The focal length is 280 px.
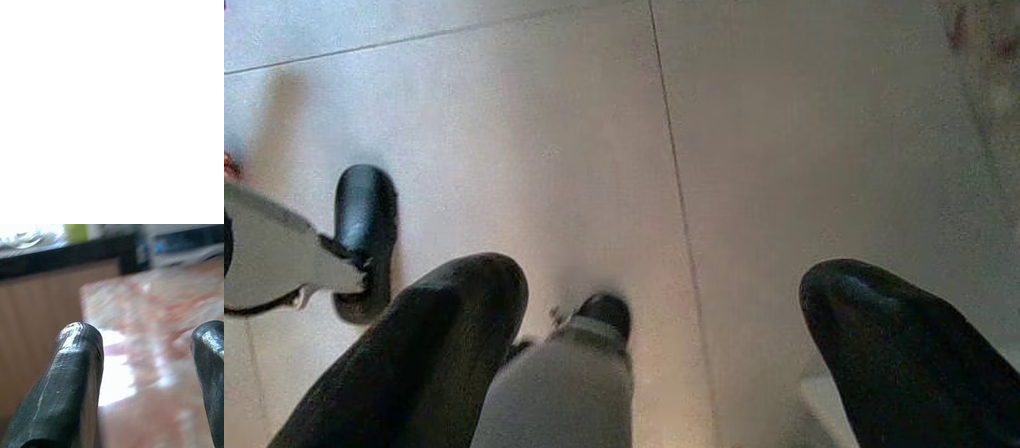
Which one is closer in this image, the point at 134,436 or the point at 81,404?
the point at 81,404

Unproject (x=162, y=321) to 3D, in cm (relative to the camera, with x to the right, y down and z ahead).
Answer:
(9.9, -2.9, 52.8)

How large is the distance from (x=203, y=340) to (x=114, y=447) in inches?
8.46

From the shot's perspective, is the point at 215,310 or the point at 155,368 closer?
the point at 155,368

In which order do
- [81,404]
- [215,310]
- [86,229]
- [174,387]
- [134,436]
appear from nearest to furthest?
1. [81,404]
2. [134,436]
3. [174,387]
4. [215,310]
5. [86,229]

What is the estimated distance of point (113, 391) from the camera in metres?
0.36

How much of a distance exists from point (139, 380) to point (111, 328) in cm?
19.4

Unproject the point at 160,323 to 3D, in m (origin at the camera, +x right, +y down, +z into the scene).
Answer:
(0.093, -0.024, 0.519)

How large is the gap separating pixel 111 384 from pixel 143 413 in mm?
77

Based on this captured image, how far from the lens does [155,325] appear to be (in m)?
0.51

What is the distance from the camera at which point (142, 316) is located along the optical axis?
572 mm

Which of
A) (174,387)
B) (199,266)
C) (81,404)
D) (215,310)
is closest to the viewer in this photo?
(81,404)

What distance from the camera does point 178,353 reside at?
0.41 meters

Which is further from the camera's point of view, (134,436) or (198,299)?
(198,299)

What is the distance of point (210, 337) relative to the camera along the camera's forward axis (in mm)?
94

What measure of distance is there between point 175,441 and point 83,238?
109.1 centimetres

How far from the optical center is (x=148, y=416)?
30.7 centimetres

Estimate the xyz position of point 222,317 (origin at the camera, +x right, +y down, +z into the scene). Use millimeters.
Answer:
(204, -35, 493)

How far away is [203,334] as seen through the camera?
0.327ft

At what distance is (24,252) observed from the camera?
1125 millimetres

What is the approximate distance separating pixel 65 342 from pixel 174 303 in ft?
1.78

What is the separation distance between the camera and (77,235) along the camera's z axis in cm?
120.2
